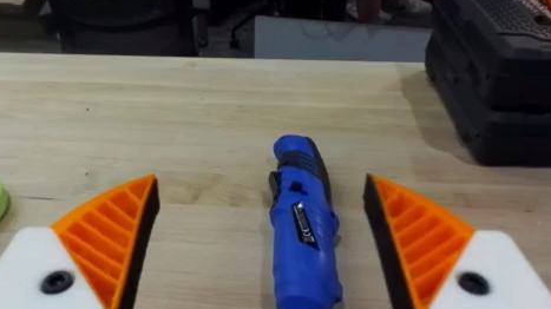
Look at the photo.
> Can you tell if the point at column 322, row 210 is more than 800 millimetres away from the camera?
No
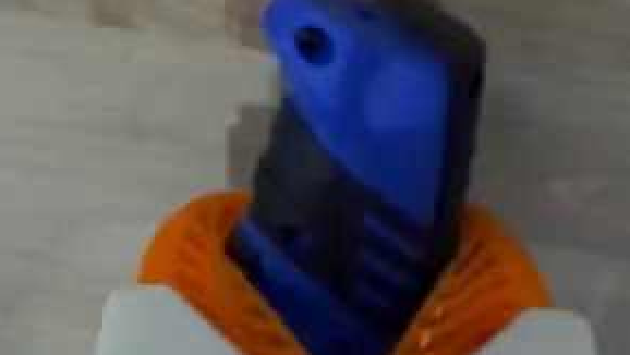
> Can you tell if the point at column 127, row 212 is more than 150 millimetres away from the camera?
Yes
